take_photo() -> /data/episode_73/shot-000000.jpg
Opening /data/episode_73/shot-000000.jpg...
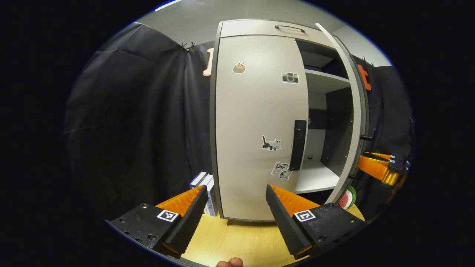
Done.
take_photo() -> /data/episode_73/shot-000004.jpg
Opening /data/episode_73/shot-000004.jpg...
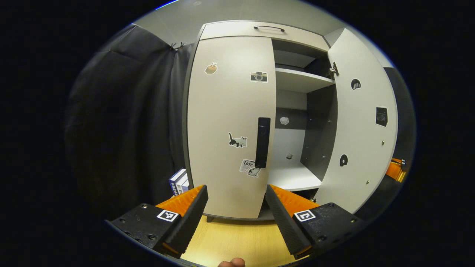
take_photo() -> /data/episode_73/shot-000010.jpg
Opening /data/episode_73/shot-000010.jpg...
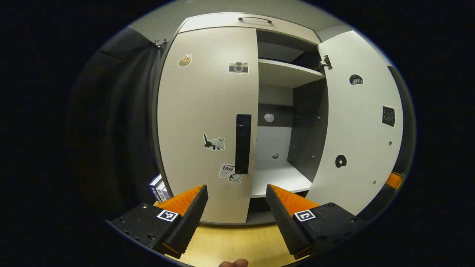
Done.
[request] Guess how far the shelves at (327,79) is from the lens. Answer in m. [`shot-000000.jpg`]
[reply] 0.266 m
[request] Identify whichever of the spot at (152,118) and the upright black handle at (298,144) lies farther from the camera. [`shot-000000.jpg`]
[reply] the spot at (152,118)
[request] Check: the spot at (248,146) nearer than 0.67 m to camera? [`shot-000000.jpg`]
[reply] yes
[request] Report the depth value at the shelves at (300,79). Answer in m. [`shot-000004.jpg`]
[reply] 0.321 m
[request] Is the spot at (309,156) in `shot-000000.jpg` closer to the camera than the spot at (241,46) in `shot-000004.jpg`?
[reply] no
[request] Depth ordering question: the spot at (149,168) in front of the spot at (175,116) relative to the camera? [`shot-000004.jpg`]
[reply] yes
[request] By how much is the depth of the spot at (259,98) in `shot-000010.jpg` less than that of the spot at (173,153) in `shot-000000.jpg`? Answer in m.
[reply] 0.251 m
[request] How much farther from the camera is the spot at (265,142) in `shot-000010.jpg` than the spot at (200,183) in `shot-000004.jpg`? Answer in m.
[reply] 0.143 m
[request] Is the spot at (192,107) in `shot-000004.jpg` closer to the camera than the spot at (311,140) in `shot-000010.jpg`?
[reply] yes
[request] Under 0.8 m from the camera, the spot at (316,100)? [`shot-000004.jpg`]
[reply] yes
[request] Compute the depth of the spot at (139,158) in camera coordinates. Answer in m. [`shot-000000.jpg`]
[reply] 0.435 m
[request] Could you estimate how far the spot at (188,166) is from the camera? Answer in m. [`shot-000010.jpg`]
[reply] 0.286 m
